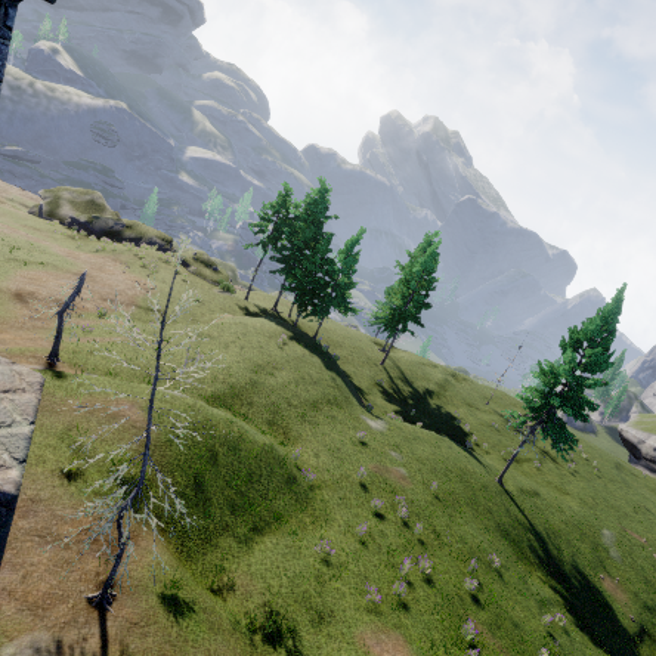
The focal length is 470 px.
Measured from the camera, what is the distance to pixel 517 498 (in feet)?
102

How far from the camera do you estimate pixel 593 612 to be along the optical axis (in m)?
25.3

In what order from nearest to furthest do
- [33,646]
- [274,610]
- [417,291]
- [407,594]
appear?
1. [33,646]
2. [274,610]
3. [407,594]
4. [417,291]

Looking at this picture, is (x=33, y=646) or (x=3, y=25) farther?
(x=33, y=646)

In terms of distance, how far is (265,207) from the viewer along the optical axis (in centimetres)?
4748

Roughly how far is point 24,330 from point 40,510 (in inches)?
605

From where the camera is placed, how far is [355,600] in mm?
17036

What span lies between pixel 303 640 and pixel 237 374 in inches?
637

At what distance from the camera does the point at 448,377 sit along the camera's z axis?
50.6 metres

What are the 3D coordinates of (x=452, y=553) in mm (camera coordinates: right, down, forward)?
(6120, 10800, 22532)

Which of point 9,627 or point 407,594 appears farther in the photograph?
point 407,594

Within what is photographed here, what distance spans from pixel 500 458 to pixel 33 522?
33.0 m

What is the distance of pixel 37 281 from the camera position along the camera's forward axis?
113 feet

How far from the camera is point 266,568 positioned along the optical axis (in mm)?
17140

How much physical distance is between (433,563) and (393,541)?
205 centimetres

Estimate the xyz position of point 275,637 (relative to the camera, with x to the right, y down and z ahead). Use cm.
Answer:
(-145, 927, 1485)

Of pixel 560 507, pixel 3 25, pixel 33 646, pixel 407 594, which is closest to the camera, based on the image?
pixel 3 25

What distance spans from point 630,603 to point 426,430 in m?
16.2

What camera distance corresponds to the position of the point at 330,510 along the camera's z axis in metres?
21.7

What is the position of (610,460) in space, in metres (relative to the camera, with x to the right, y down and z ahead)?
(29.00, 13.49, 45.54)

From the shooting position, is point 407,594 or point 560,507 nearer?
point 407,594

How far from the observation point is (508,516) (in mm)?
28710

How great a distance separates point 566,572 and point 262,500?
19985mm
